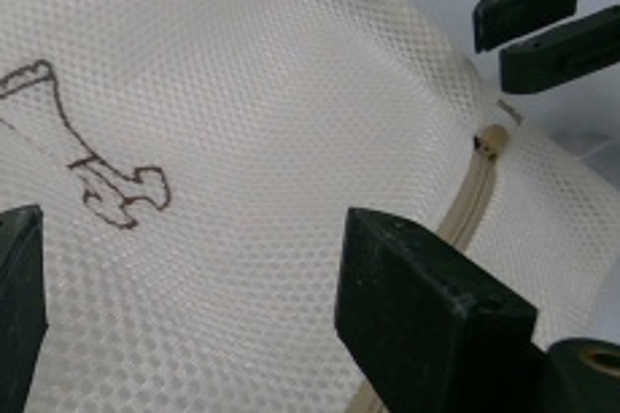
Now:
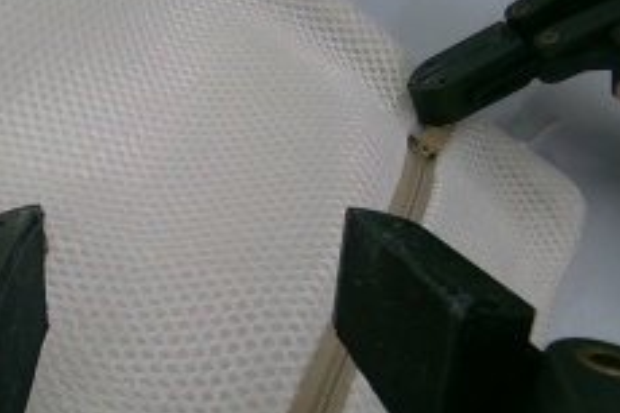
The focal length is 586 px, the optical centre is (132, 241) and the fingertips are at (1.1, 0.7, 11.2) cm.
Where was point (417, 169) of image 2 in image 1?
[482, 166]
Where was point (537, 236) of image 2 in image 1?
[585, 238]
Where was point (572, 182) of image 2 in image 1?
out of view
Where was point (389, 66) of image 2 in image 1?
[459, 75]
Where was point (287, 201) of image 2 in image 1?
[367, 183]
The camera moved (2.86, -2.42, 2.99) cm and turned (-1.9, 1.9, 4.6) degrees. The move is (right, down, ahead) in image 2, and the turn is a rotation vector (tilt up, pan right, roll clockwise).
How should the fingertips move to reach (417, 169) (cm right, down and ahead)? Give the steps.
Match in image 1: (482, 166)
Lens distortion: small
With the camera's turn undone = (482, 166) rotated by (1.9, -1.9, -4.6) degrees = (450, 121)
Disparity in y = 121 - 169 = -48 px
Pixels from centre = 121 - 241 = -120 px
Depth = (focal length * move down - pixels from centre * move ahead) / disparity = (586 * (-2.42) - (-120) * 2.99) / (-48) = (-1418.12 - (-358.8)) / (-48) = -1059.32 / (-48) = 22.1 cm
Right of the camera = (x - centre x) * depth / focal length = (417 - 132) * 22.1 / 586 = 10.7 cm
Down from the camera = (y - centre y) * depth / focal length = (169 - 241) * 22.1 / 586 = -2.7 cm
Offset = (right, down, depth) - fingertips = (10.7, -2.7, 22.1) - (1.1, 0.7, 11.2) = (9.6, -3.4, 10.9) cm
Would closing now pinch that exact spot? no
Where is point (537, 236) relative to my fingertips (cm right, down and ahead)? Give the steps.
Match in image 1: (585, 238)
Lens distortion: small
With the camera's turn undone = (585, 238) rotated by (1.9, -1.9, -4.6) degrees = (553, 184)
Disparity in y = 184 - 236 = -52 px
Pixels from centre = 184 - 241 = -57 px
Depth = (focal length * move down - pixels from centre * move ahead) / disparity = (586 * (-2.42) - (-57) * 2.99) / (-52) = (-1418.12 - (-170.43)) / (-52) = -1247.69 / (-52) = 24.0 cm
Right of the camera ≈ 16.8 cm
Down from the camera ≈ -0.2 cm
Offset = (right, down, depth) - fingertips = (16.8, -0.2, 24.0) - (1.1, 0.7, 11.2) = (15.7, -0.9, 12.8) cm
Would closing now pinch that exact spot? no
